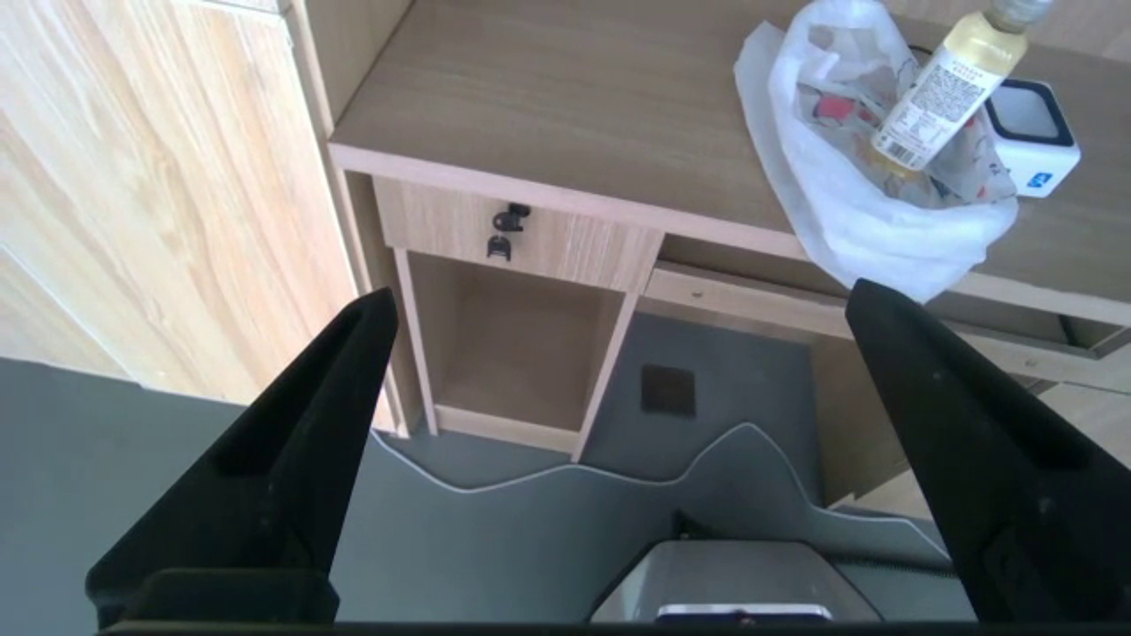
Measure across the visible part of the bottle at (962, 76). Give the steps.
True size ≈ 6.0 cm
Edge pixels: (935, 53), (986, 97)
Size in the image = √((986 - 935)² + (97 - 53)²) = 67 px
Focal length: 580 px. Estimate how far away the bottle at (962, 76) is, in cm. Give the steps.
Distance from the camera = focal length · true size / size in the image = 580 · 6.0 / 67 = 51.9 cm
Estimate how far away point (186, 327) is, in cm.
82.5
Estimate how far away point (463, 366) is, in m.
1.069
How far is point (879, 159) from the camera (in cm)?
59.8
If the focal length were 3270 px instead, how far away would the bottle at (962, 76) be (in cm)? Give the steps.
Distance from the camera = focal length · true size / size in the image = 3270 · 6.0 / 67 = 292.8 cm
